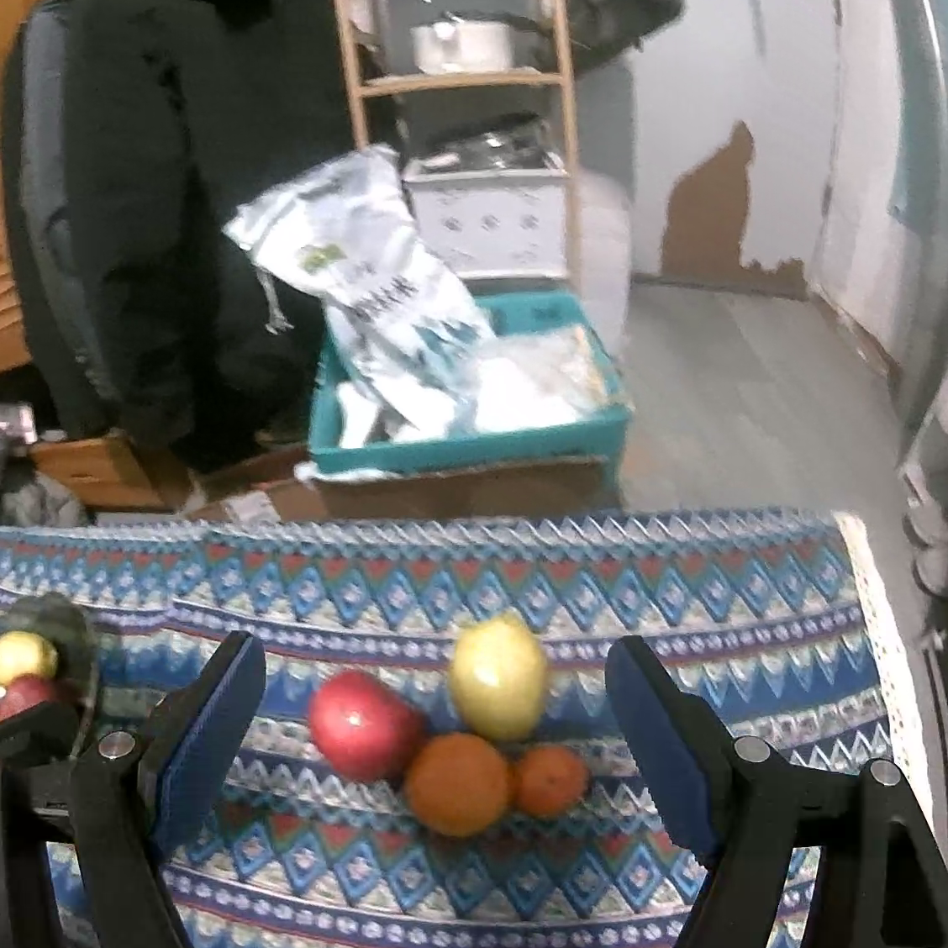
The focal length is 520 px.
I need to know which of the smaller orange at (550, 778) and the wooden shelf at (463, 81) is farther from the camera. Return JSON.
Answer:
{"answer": "wooden shelf"}
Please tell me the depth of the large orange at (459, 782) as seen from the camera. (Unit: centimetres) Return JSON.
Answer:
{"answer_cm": 26.4}
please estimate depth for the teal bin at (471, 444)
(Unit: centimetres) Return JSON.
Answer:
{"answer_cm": 53.5}
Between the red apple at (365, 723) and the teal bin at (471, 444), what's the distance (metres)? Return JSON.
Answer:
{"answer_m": 0.326}
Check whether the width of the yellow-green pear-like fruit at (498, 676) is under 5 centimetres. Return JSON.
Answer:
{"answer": false}
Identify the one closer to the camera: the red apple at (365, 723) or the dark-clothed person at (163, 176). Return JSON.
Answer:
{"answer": "red apple"}
